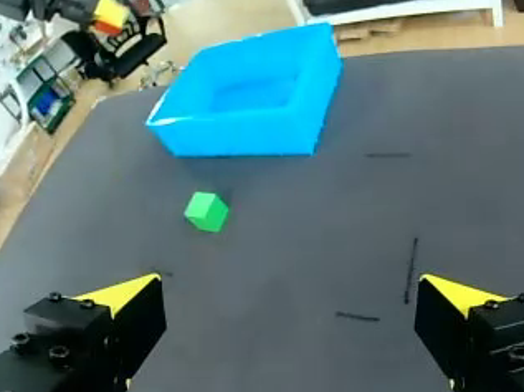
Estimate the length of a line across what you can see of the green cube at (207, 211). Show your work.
True size ≈ 4.3 cm
Edge pixels: (189, 204), (226, 219)
Apparent size = √((226 − 189)² + (219 − 204)²) = 40 px
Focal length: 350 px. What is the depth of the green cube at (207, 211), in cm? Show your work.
Depth = focal length × true size ÷ apparent size = 350 × 4.3 ÷ 40 = 37.6 cm
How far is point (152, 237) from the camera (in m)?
0.399
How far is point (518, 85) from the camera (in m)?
0.335
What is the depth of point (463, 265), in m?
0.245
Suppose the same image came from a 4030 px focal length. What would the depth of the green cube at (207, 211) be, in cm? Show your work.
Depth = focal length × true size ÷ apparent size = 4030 × 4.3 ÷ 40 = 433.2 cm
